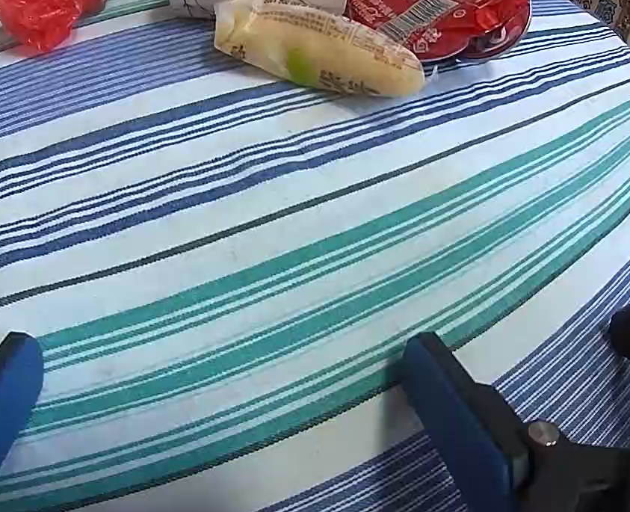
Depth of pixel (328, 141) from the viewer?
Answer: about 158 mm
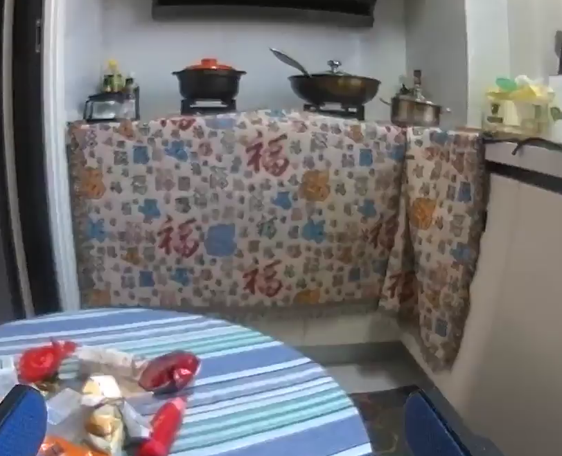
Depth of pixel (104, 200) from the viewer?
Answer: about 1074 mm
